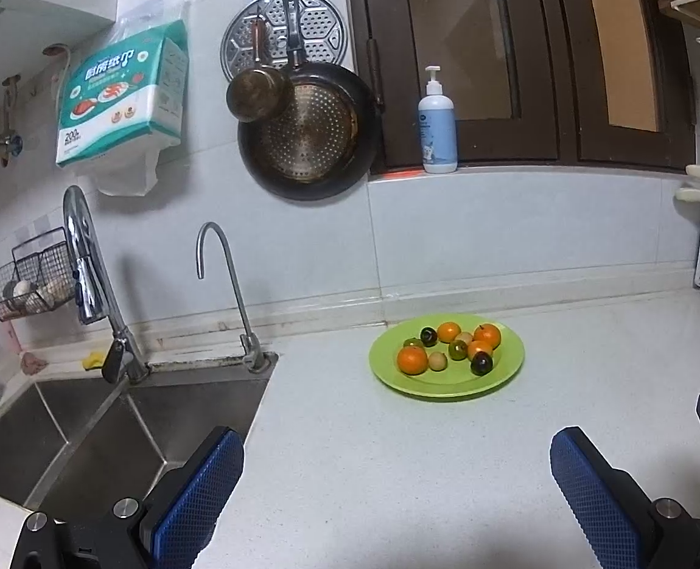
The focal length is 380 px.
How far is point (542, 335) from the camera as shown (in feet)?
1.731

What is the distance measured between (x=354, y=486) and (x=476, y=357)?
232 millimetres

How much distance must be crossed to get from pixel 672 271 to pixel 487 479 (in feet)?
2.154

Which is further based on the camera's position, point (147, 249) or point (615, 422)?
point (147, 249)

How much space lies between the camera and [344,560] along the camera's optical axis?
24.9 centimetres

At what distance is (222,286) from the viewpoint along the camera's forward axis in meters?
0.673

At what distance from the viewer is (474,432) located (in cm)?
36.9

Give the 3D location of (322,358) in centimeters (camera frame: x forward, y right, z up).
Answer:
(57.9, -4.5, -11.6)

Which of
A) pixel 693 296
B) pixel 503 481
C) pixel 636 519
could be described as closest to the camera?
pixel 636 519

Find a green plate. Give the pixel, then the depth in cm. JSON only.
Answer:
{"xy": [502, 376], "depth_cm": 42.6}

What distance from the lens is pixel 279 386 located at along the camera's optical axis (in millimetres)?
522

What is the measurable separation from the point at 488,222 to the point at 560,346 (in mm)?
241

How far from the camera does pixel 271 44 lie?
1.669 ft

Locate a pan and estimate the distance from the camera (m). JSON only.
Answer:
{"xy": [307, 139], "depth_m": 0.533}

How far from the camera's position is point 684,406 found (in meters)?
0.302

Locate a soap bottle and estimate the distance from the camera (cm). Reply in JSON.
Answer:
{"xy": [438, 123], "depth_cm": 55.5}

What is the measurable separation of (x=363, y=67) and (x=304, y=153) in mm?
202

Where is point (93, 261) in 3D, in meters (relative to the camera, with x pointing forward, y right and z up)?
(0.557, -0.463, 0.054)

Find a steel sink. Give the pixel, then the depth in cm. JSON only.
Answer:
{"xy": [97, 434], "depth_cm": 51.1}

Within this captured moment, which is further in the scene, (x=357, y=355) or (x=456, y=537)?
(x=357, y=355)

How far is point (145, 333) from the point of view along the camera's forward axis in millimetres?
711
